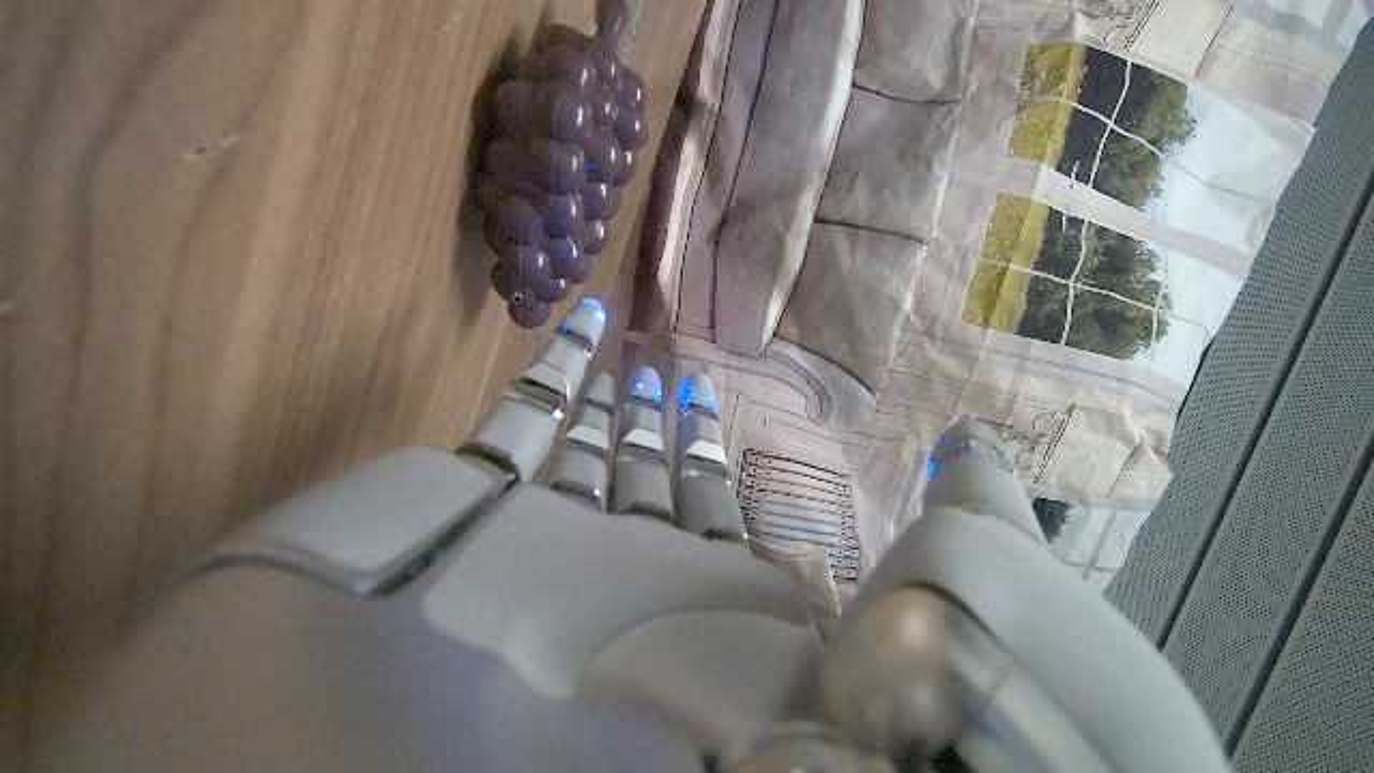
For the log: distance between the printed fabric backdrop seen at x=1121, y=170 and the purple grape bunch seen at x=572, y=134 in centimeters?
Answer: 74.6 centimeters
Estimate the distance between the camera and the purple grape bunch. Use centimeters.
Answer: 18.8 centimeters
